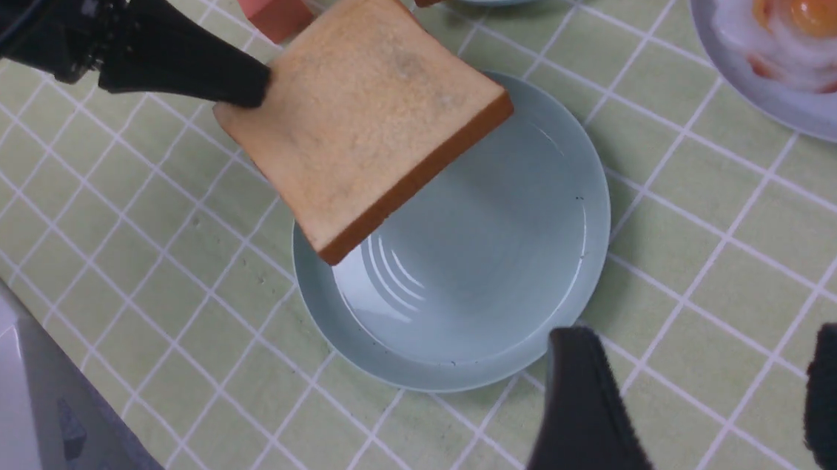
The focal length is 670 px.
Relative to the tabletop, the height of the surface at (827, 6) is 2.2 cm.
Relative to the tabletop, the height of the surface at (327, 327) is 1.6 cm.
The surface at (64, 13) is 18.0 cm above the tabletop.
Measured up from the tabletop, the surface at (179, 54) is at 12.2 cm.
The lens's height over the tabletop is 36.8 cm.
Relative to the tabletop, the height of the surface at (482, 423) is 0.0 cm.
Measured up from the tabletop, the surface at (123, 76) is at 13.4 cm.
